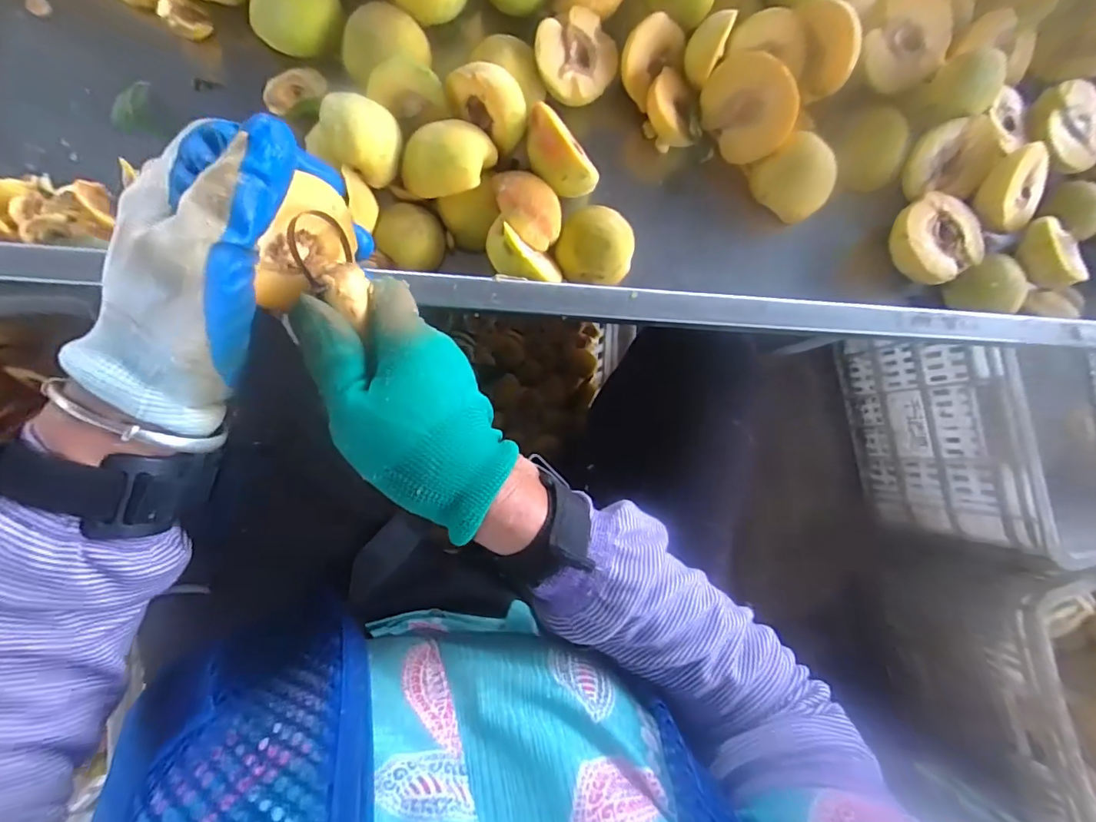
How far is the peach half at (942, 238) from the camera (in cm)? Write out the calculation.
Edges: (887, 239), (984, 239)
Actual size ≈ 7.8 cm
Apparent size = 984 - 887 = 97 px
Focal length ≈ 510 px
Distance from the camera = focal length * actual size / apparent size = 510 * 7.8 / 97 = 41.0 cm
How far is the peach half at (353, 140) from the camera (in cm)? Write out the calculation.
Edges: (319, 112), (400, 158)
Actual size ≈ 6.2 cm
Apparent size = sqrt((400 - 319)^2 + (158 - 112)^2) = 93 px
Distance from the camera = focal length * actual size / apparent size = 510 * 6.2 / 93 = 34.0 cm
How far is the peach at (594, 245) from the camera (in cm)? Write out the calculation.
Edges: (554, 245), (635, 245)
Actual size ≈ 6.1 cm
Apparent size = 635 - 554 = 81 px
Distance from the camera = focal length * actual size / apparent size = 510 * 6.1 / 81 = 38.4 cm
